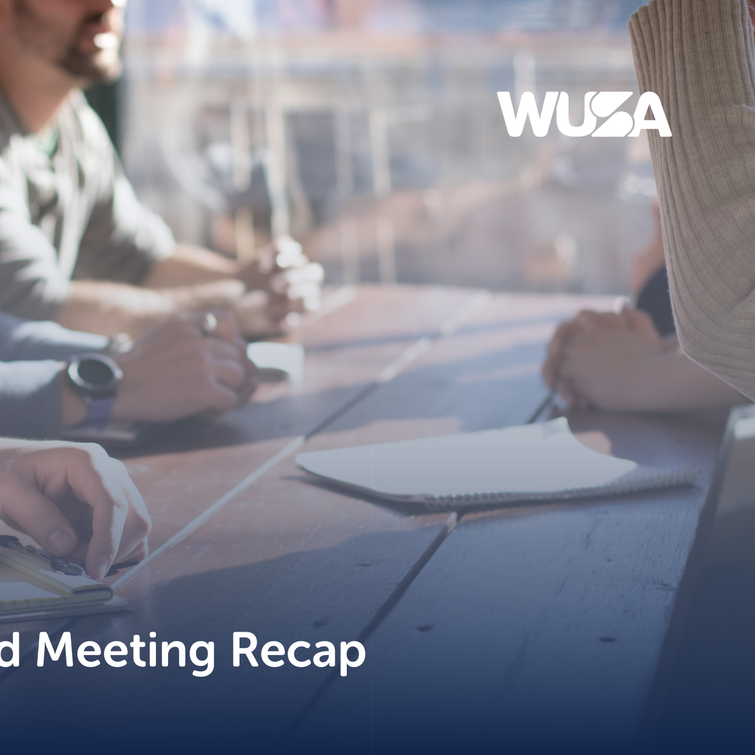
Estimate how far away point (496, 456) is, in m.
1.973
